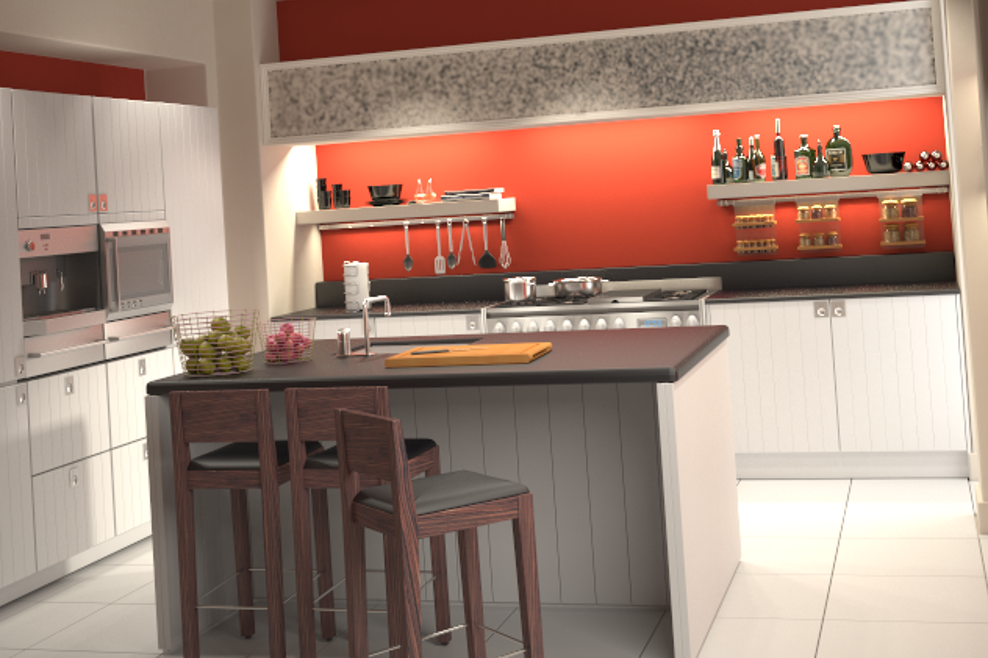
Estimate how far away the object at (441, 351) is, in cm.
537.4
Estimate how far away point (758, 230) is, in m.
8.334
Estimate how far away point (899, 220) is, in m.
8.095
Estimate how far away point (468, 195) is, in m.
8.759
